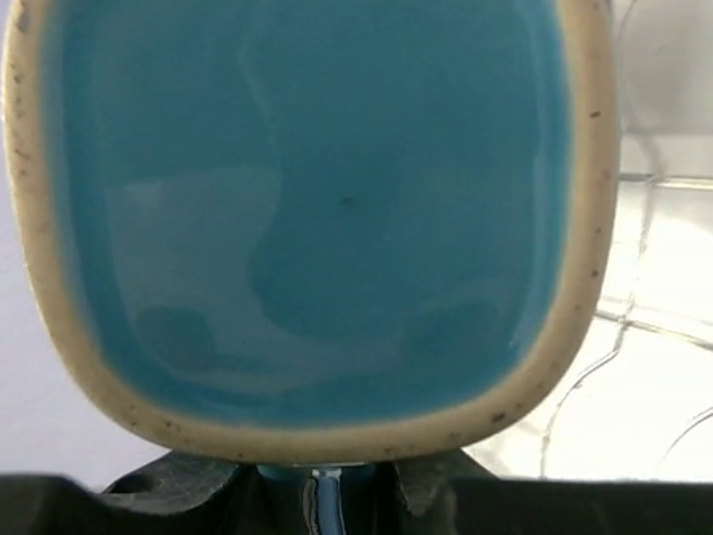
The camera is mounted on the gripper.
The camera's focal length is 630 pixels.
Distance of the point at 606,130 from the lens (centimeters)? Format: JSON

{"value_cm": 7.9}

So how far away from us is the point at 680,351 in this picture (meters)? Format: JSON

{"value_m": 0.210}

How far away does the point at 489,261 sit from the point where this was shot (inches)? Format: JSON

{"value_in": 3.2}

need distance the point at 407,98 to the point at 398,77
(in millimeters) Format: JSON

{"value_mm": 3}

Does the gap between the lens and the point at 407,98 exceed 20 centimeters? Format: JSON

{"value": false}

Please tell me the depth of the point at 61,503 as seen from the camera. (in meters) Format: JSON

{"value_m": 0.033}

